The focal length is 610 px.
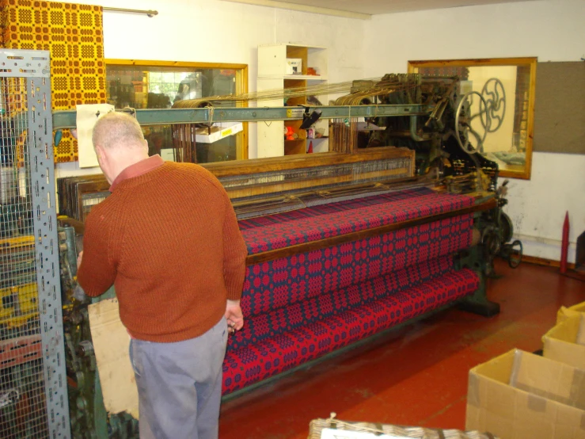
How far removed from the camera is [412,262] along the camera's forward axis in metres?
3.90

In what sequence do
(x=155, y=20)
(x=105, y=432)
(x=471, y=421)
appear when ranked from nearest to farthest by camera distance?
(x=471, y=421) < (x=105, y=432) < (x=155, y=20)

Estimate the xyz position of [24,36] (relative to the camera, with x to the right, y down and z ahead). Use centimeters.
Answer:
(-191, -130, 435)

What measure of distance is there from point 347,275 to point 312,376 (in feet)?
2.13

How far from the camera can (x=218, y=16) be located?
5.91m

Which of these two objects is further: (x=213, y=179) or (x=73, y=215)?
(x=73, y=215)

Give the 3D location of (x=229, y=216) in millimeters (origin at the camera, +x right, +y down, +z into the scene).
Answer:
(-231, -10, 2225)

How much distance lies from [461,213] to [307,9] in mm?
3540

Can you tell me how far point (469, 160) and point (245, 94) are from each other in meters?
1.93

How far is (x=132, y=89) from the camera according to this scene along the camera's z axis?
5418 mm

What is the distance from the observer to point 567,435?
71.7 inches

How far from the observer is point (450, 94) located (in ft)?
14.3

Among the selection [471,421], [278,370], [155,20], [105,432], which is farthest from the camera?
[155,20]

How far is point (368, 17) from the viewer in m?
7.41

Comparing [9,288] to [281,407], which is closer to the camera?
[9,288]

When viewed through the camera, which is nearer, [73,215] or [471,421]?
[471,421]

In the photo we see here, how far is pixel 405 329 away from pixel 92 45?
3.20m

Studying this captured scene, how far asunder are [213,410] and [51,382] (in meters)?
0.64

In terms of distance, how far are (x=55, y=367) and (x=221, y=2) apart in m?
4.44

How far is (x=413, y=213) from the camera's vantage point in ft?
12.2

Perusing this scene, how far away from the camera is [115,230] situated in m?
1.93

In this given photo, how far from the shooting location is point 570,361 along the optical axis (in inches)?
89.0

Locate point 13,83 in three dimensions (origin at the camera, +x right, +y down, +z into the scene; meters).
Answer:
(-1.01, -0.49, 2.21)
